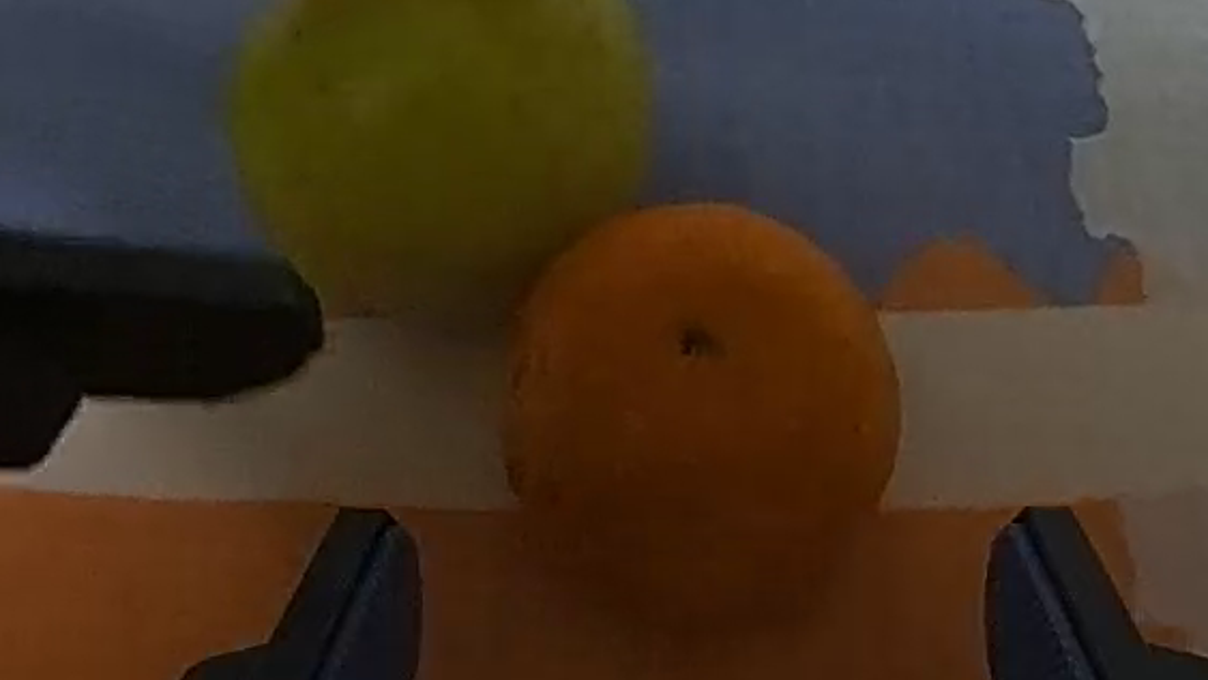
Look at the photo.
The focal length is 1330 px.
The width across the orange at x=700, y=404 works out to 0.038 m.
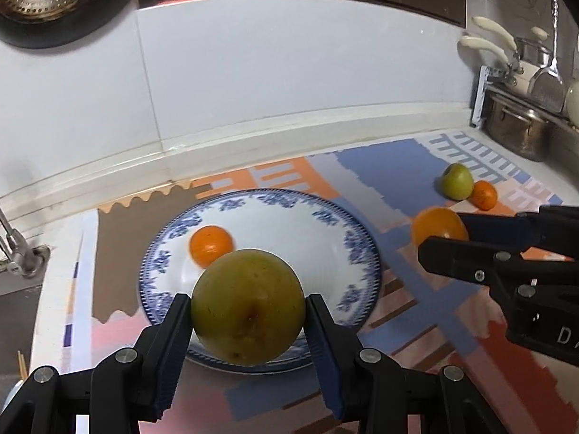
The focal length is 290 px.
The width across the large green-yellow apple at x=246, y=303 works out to 0.042 m.
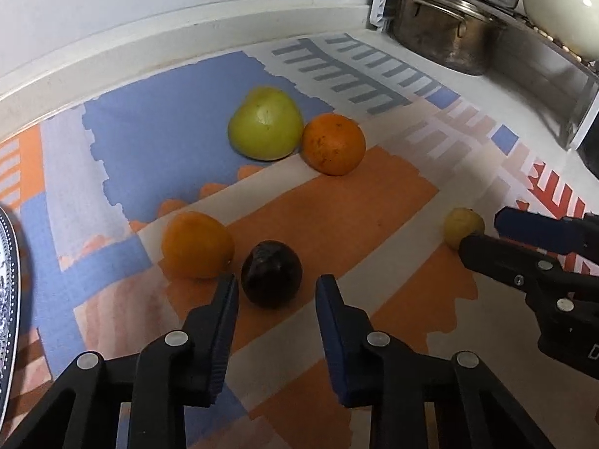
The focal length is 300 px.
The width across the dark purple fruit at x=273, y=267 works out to 0.027 m.
